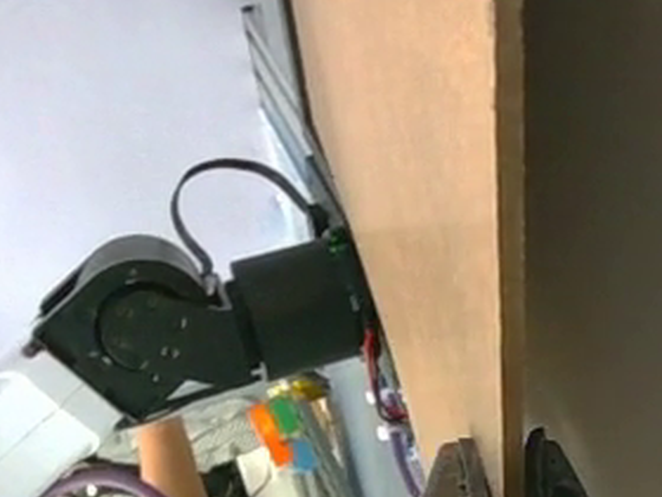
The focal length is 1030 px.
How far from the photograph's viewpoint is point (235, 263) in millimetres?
510

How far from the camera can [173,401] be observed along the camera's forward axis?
1.583 ft

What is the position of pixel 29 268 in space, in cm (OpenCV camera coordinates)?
(-22.0, 1.8, 82.6)

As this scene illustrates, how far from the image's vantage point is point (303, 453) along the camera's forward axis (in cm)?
92.2

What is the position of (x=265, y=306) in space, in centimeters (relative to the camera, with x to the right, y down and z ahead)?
(-2.8, 2.8, 49.2)

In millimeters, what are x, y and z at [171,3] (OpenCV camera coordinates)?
(-104, -167, 755)

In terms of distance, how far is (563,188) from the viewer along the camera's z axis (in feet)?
0.737

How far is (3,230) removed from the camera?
0.806 metres

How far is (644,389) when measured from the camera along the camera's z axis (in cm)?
21.0

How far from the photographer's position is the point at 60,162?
791 mm

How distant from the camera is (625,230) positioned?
201mm

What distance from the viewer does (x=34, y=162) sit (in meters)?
0.786

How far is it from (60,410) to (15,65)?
342 millimetres

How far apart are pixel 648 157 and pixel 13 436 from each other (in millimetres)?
372
